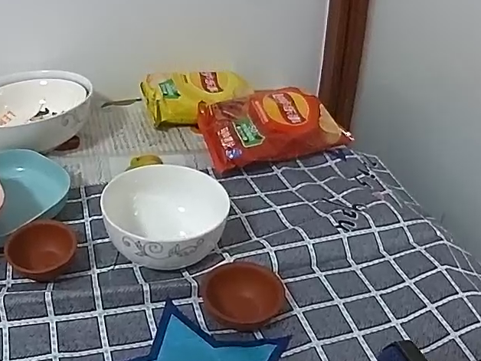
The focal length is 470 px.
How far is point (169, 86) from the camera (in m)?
0.685
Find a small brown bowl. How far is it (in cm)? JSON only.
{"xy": [242, 295], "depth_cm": 41.7}
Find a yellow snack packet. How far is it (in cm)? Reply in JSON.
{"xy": [174, 94], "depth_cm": 67.5}
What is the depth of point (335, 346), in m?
0.376
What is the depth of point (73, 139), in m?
0.664
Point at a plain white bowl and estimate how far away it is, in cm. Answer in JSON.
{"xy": [165, 215], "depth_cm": 49.3}
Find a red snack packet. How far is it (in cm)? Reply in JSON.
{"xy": [272, 126], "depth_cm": 59.7}
